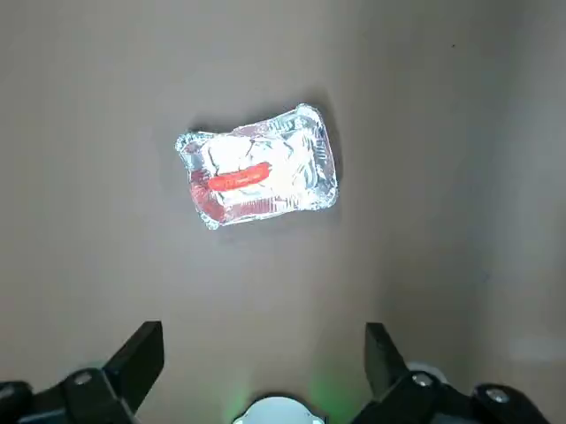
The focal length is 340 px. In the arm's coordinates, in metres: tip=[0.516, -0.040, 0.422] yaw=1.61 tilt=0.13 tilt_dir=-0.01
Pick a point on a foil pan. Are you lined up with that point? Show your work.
Foil pan: pixel (270, 168)
Going straight down, the gripper lands at: (285, 182)
Offset right in the image ≈ -0.024 m
Offset up in the image ≈ 0.024 m
Image right, in the arm's axes = (cos(yaw), sin(yaw)) = (cos(1.61), sin(1.61)) = (-0.039, 0.999)
Image up, in the arm's axes = (-sin(yaw), cos(yaw)) = (-0.999, -0.039)
Move = offset right · image right + offset up · image up = -0.024 · (-0.039, 0.999) + 0.024 · (-0.999, -0.039) = (-0.023, -0.025) m
Goal = tip + move = (0.516, -0.040) + (-0.023, -0.025) = (0.493, -0.065) m
Distance to move = √((-0.023)² + (-0.025)²) = 0.034 m
Lined up (within 0.02 m)? 0.034 ≥ 0.02, so no
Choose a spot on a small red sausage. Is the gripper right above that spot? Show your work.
Small red sausage: pixel (228, 181)
Going straight down, the gripper lands at: (285, 182)
Offset right in the image ≈ -0.092 m
Offset up in the image ≈ 0.004 m
Image right, in the arm's axes = (cos(yaw), sin(yaw)) = (cos(1.61), sin(1.61)) = (-0.039, 0.999)
Image up, in the arm's axes = (-sin(yaw), cos(yaw)) = (-0.999, -0.039)
Move = offset right · image right + offset up · image up = -0.092 · (-0.039, 0.999) + 0.004 · (-0.999, -0.039) = (0.000, -0.092) m
Goal = tip + move = (0.516, -0.040) + (0.000, -0.092) = (0.516, -0.132) m
Distance to move = √(0.000² + (-0.092)²) = 0.092 m
Lined up (within 0.02 m)? 0.092 ≥ 0.02, so no
